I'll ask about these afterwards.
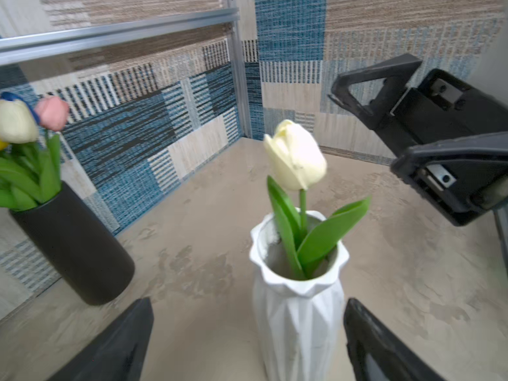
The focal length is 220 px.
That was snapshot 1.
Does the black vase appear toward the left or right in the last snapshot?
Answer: left
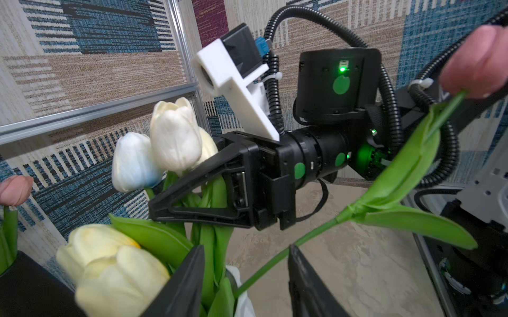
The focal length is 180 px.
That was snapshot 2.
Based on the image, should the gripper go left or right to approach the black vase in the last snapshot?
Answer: left
